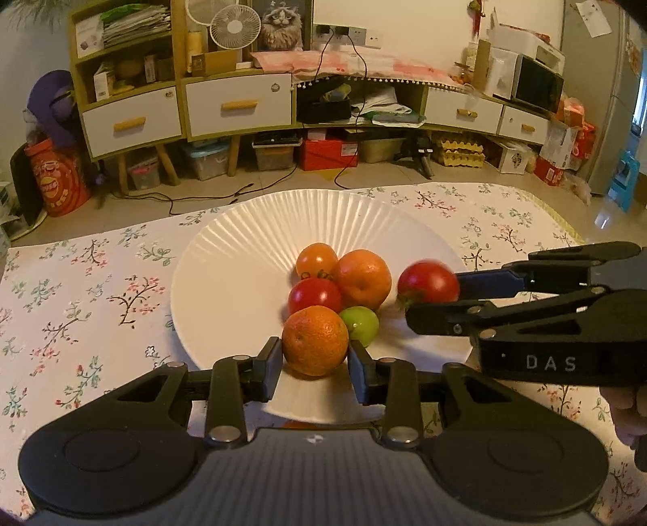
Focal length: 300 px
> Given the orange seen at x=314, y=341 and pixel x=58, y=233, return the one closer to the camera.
The orange seen at x=314, y=341, by the look of it.
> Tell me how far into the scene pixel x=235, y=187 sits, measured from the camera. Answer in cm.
Roughly 101.3 centimetres from the viewpoint.
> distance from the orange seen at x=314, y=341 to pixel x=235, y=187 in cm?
I get 97.4 centimetres.
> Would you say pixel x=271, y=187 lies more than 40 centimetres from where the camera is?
Yes
